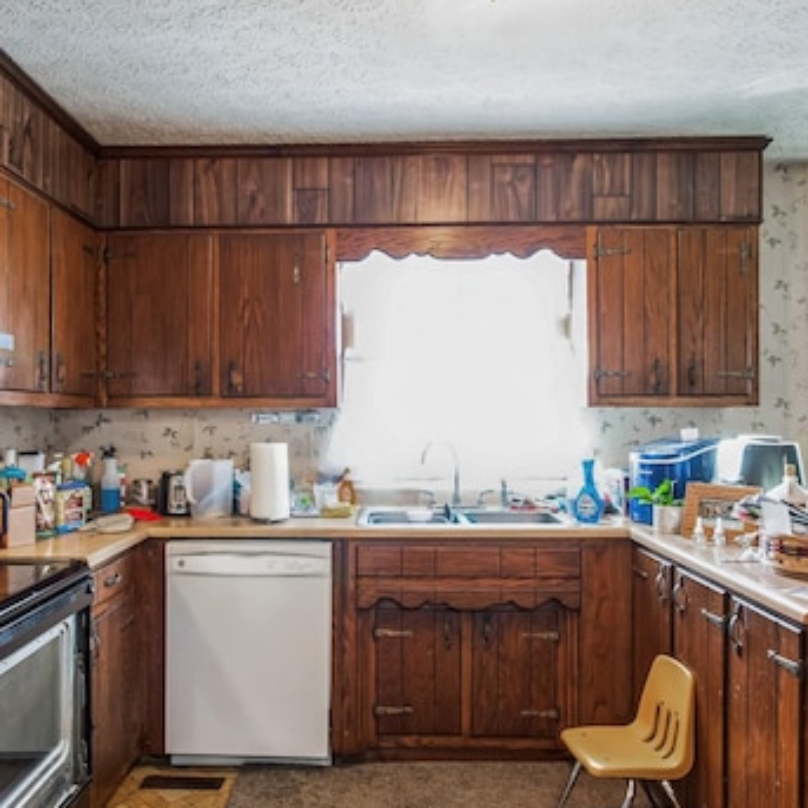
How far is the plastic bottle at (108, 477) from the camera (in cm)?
329.0
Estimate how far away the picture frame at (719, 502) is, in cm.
259.4
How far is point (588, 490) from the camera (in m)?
3.061
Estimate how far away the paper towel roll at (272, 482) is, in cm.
301.4
